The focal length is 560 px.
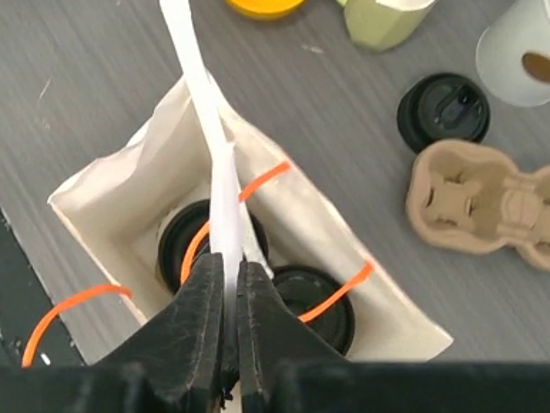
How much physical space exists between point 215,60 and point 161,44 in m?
0.062

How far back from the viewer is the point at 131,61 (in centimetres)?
59.5

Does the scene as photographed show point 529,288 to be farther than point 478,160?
Yes

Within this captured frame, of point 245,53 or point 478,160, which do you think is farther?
point 245,53

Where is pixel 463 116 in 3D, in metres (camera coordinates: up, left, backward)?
(0.092, -0.191, -0.577)

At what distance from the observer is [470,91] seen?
1.894 ft

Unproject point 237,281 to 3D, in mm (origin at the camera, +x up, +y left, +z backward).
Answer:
(-16, 8, -121)

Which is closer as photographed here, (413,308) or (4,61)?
(413,308)

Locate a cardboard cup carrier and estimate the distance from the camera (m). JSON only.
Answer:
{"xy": [516, 205], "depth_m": 0.550}

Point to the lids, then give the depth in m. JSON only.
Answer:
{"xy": [177, 244], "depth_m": 0.424}

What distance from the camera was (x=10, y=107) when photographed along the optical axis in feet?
1.883

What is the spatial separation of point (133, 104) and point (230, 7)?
0.507 ft

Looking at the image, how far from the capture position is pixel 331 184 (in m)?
0.595

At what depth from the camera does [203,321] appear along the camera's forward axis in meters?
0.095

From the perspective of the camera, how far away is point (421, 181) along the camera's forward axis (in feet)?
1.794

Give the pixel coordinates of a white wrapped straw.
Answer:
(230, 201)

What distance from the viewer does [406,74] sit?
2.049ft

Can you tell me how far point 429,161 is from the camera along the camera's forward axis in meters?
0.554

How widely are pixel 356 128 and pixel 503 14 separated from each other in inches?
7.72

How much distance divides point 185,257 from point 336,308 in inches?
4.75
